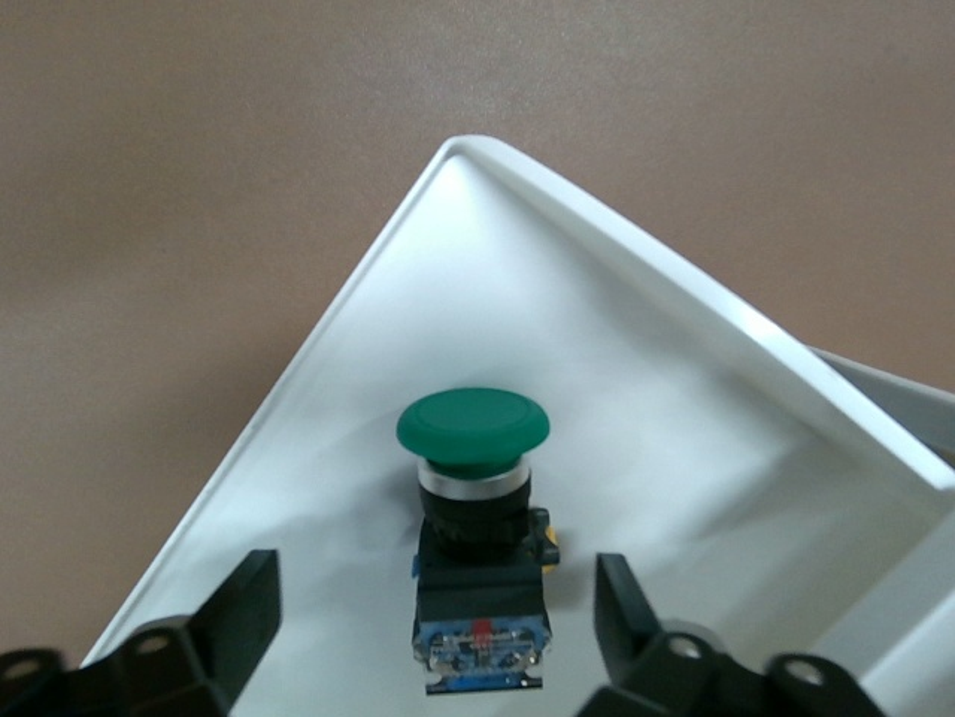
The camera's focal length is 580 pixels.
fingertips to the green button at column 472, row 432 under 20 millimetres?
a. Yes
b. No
b. No

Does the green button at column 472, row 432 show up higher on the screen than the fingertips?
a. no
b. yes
b. yes

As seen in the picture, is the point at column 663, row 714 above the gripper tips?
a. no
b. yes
a. no

